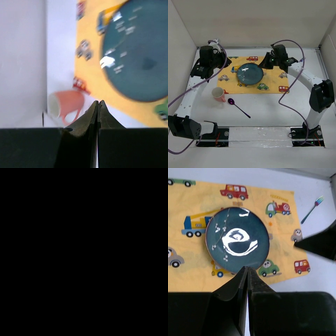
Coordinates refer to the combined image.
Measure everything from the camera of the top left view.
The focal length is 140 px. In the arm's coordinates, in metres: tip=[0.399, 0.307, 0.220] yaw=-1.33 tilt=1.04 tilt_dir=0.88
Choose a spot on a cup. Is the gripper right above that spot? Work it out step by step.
Cup: pixel (67, 103)
Going straight down, the gripper lands at: (162, 87)
Offset right in the picture ≈ -0.270 m
Offset up in the picture ≈ -0.067 m
Picture right, in the arm's axes = (cos(yaw), sin(yaw)) = (cos(-1.33), sin(-1.33)) = (0.238, -0.971)
Picture up, in the arm's axes = (-sin(yaw), cos(yaw)) = (0.971, 0.238)
Move = offset right · picture right + offset up · picture up = -0.270 · (0.238, -0.971) + (-0.067) · (0.971, 0.238) = (-0.129, 0.246) m
Target = tip + move = (0.399, 0.307) + (-0.129, 0.246) = (0.270, 0.553) m
Distance to move = √((-0.129)² + 0.246²) = 0.278 m
Lined up (within 0.02 m)? 0.278 ≥ 0.02, so no
